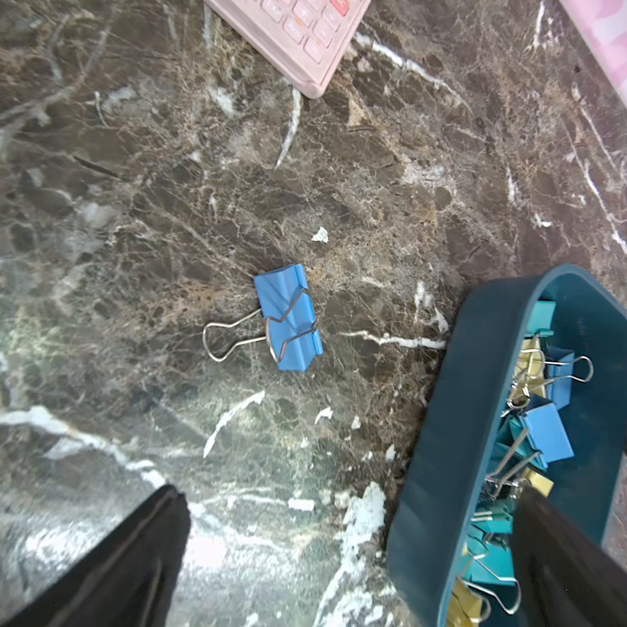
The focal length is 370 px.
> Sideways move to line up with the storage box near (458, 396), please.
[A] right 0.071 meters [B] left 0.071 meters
A
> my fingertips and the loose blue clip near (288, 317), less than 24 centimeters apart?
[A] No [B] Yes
B
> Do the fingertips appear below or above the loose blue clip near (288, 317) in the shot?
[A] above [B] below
B
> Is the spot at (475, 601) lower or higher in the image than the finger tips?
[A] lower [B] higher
A
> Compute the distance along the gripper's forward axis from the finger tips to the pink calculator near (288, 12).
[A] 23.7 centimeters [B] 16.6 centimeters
B
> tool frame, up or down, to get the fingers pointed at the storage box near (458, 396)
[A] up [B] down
B
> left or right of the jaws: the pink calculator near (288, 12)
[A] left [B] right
A
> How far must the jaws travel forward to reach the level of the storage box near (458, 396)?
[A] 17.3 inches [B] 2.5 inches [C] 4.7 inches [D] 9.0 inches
C
